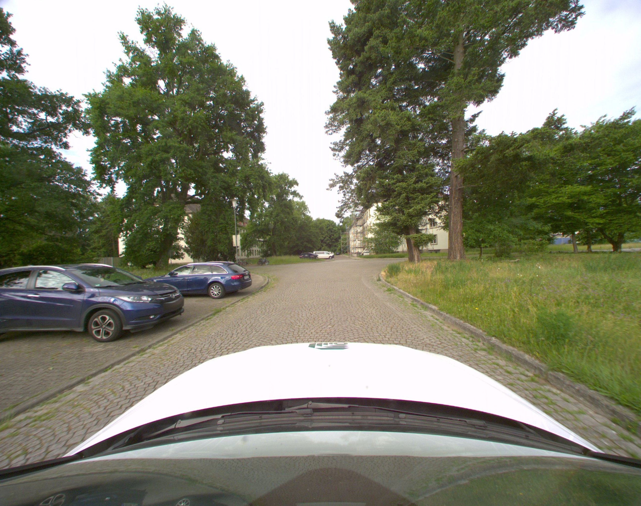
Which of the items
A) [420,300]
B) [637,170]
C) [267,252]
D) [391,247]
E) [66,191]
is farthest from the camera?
[267,252]

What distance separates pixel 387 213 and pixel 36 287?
16177mm

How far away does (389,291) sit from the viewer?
31.2ft

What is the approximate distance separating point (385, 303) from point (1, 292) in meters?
8.85

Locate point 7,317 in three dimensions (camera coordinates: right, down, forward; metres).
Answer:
(-6.49, 1.32, 4.89)

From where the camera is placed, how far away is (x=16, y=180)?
14258 mm

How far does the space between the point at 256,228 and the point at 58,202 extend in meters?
43.6

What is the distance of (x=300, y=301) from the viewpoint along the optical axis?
782 cm

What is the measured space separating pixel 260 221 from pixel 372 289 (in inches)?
2012

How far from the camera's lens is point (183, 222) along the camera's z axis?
22170 mm

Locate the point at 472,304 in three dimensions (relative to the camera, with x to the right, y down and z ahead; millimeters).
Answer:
(3366, 1184, 5482)

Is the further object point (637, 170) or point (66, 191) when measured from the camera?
point (637, 170)

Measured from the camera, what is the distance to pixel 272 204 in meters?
64.0

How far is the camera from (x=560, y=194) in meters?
20.3

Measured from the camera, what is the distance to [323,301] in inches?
297

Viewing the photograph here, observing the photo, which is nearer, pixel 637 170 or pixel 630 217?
pixel 637 170

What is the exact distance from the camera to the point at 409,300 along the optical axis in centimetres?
762

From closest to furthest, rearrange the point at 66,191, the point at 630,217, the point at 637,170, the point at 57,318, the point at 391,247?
the point at 57,318 < the point at 66,191 < the point at 637,170 < the point at 630,217 < the point at 391,247

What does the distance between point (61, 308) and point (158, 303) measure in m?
1.72

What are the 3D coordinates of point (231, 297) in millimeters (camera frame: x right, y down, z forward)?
(-3839, 1863, 9886)

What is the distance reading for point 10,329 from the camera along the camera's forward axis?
15.9 ft

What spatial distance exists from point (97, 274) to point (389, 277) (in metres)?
10.8

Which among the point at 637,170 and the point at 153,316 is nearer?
the point at 153,316
